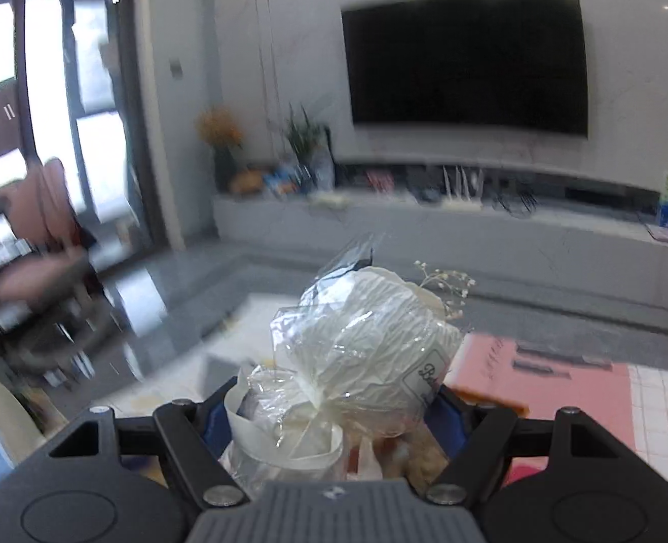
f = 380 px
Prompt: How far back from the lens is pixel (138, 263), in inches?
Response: 94.7 in.

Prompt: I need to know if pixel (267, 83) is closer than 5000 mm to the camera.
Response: Yes.

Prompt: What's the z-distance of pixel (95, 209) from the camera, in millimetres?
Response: 2529 mm.

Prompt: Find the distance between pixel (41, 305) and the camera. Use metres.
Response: 1.162 m.

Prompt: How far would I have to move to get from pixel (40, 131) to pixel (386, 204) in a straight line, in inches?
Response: 93.8 in.

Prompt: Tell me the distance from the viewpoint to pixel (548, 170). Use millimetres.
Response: 1573 mm.

